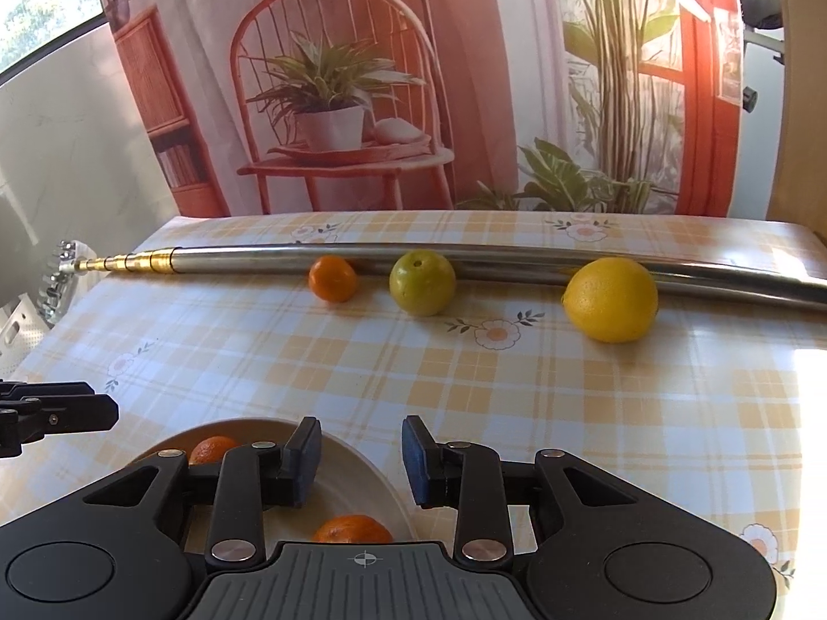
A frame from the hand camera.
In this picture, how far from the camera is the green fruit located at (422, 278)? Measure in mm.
Around 286 mm.
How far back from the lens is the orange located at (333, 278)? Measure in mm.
Around 330 mm.
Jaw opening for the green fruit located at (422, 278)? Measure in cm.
Around 4.6 cm.
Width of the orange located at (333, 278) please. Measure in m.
Around 0.038 m.
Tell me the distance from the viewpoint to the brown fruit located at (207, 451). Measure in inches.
Around 8.2 in.
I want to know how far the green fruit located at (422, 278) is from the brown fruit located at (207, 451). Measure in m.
Around 0.175 m.
